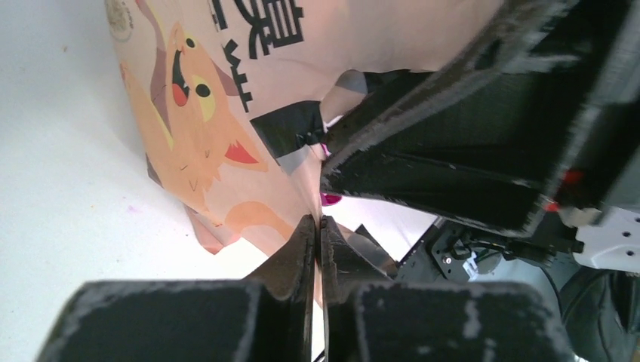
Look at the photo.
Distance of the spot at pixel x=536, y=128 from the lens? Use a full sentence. From the viewpoint of this photo, the spot at pixel x=536, y=128 is 9.6 centimeters away.
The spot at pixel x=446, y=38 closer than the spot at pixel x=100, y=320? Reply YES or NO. NO.
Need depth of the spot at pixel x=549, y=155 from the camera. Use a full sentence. Seen from the camera, the spot at pixel x=549, y=155 lies at a depth of 9.5 centimeters.
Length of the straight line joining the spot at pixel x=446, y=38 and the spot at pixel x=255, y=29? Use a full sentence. The vector from the spot at pixel x=446, y=38 to the spot at pixel x=255, y=29 has a length of 6.7 centimeters.
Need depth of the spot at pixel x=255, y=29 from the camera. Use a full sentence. The camera's distance to the spot at pixel x=255, y=29 comes out to 11.8 centimeters.
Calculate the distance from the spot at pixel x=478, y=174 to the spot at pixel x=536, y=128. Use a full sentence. Measured point to point, the spot at pixel x=478, y=174 and the spot at pixel x=536, y=128 are 2.1 centimeters apart.
